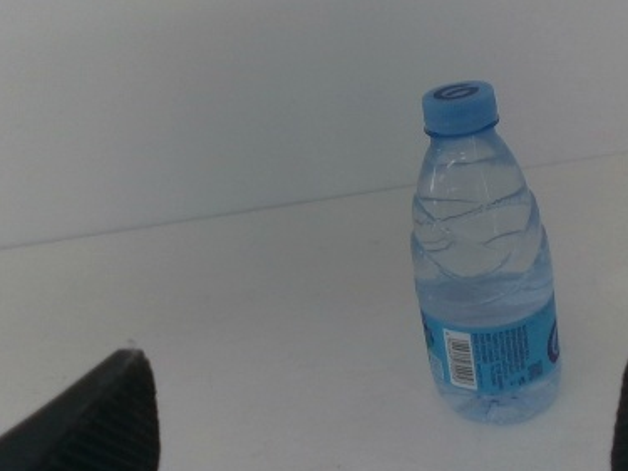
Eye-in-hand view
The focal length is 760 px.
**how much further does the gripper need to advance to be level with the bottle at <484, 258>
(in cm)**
20.4cm

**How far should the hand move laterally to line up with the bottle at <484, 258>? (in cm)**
right by 5.3cm

